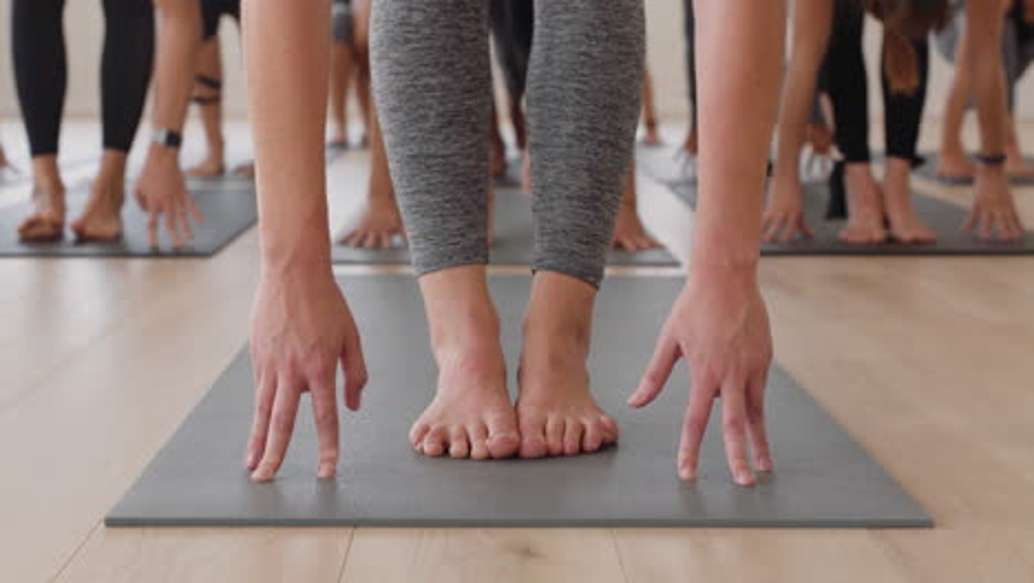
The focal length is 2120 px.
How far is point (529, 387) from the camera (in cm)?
179.4
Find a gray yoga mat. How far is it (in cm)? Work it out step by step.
Location: (511, 482)
Edge pixels: (173, 442), (922, 509)
Apparent span = √((922 − 173)² + (509 − 442)²) = 752 px
Actual span ≈ 60.0 cm
Depth = focal length × actual span / apparent span = 2120 × 60.0 / 752 = 169.1 cm
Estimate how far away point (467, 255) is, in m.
1.822
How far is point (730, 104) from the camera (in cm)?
163.9
